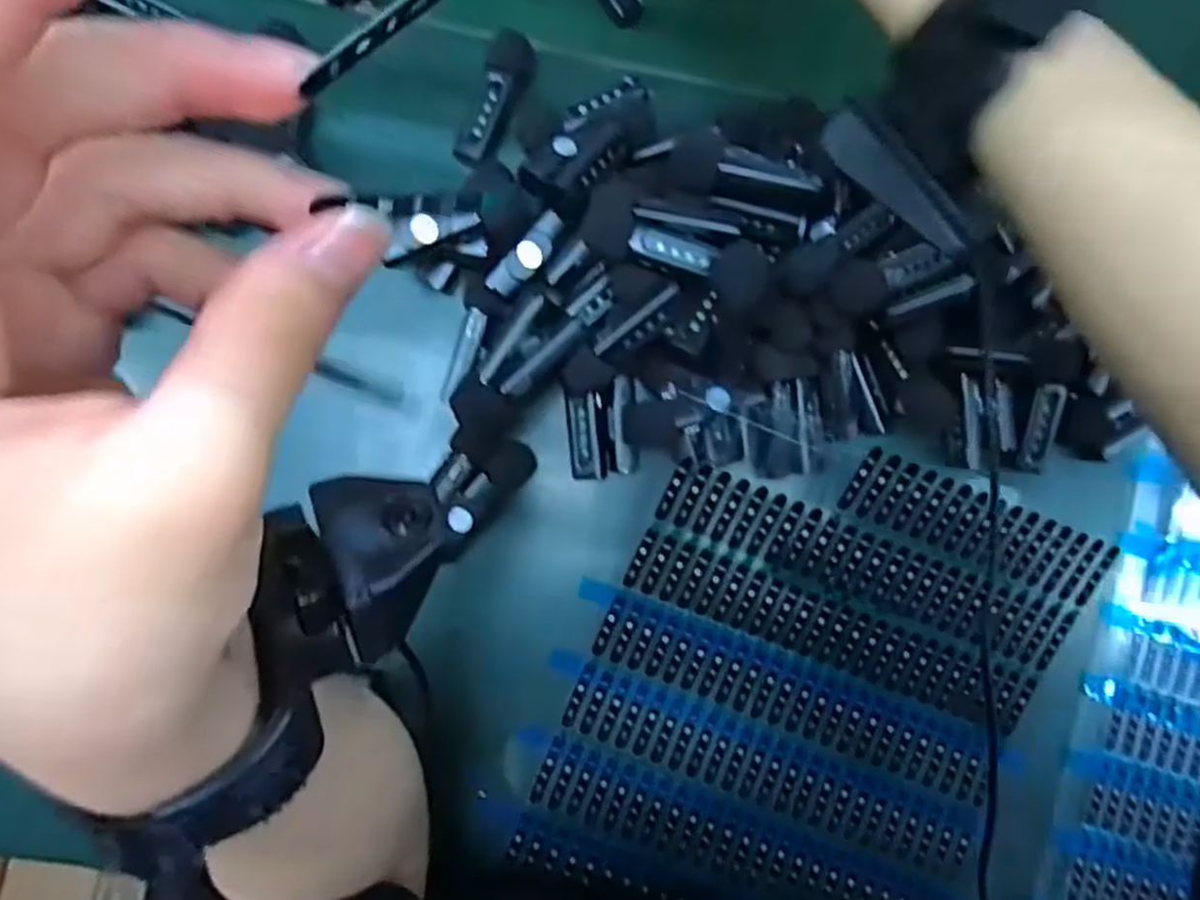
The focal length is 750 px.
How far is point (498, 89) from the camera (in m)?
0.35
